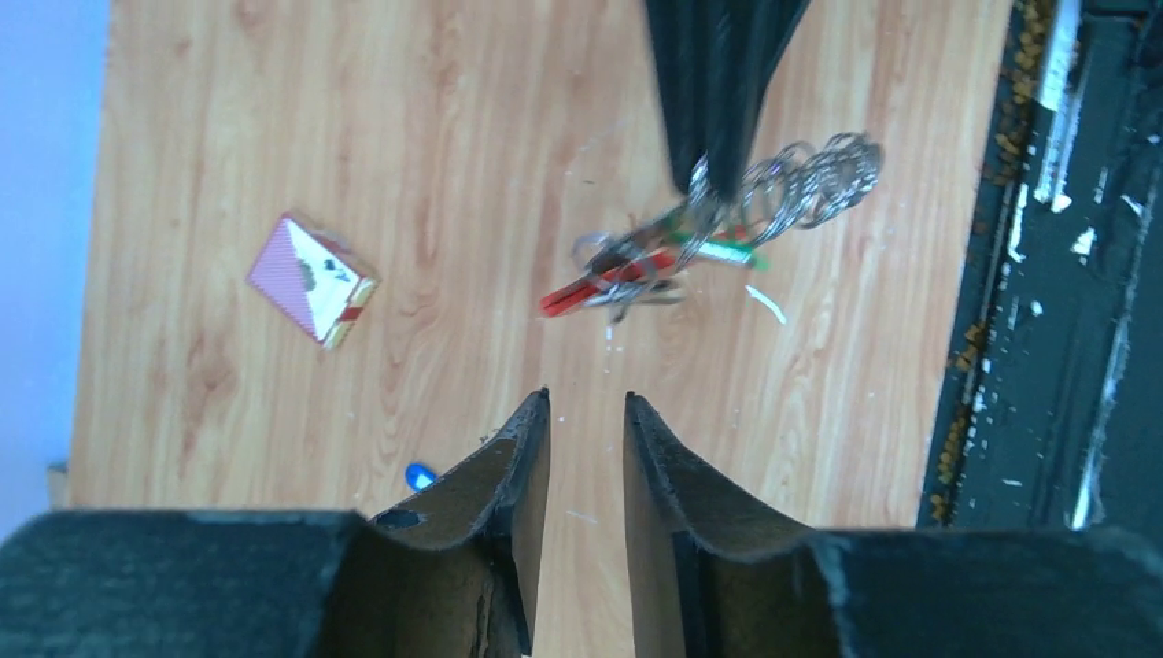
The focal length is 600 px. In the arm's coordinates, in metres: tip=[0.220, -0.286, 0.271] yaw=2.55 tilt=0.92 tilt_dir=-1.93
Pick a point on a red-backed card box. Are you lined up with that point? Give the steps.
Red-backed card box: at (314, 280)
Spot straight below the gripper: (700, 361)
Gap right in the image ~ -0.287 m
Gap up in the image ~ 0.056 m
Image right, in the arm's axes = (cos(yaw), sin(yaw)) = (cos(2.55), sin(2.55)) = (-0.830, 0.558)
Image up, in the arm's axes = (-sin(yaw), cos(yaw)) = (-0.558, -0.830)
Move = gap right * image right + gap up * image up = -0.287 * (-0.830, 0.558) + 0.056 * (-0.558, -0.830) = (0.207, -0.207) m
Goal = tip + move = (0.220, -0.286) + (0.207, -0.207) = (0.427, -0.493) m
Length of the move = sqrt(0.207**2 + (-0.207)**2) = 0.293 m
Lined up (within 0.02 m)? 0.293 >= 0.02, so no
